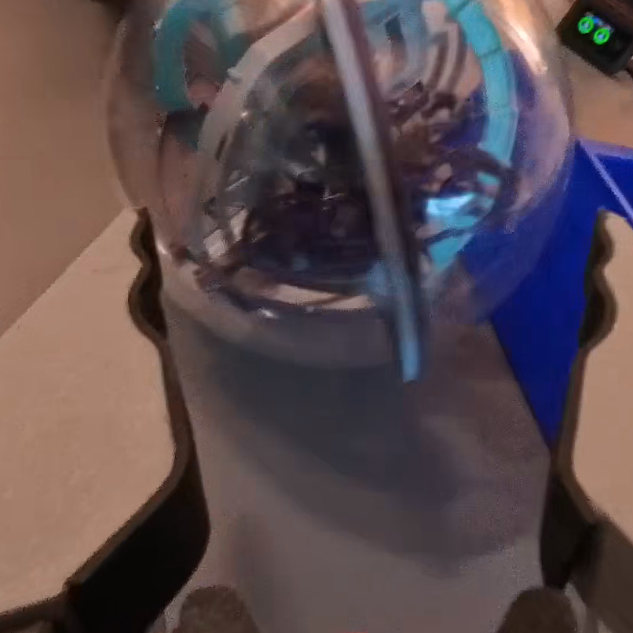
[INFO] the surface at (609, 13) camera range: 0.543 metres
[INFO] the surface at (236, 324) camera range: 0.181 metres
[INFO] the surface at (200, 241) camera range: 0.165 metres
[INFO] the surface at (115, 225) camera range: 0.124 metres
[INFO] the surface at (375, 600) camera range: 0.220 metres
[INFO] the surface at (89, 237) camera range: 0.258 metres
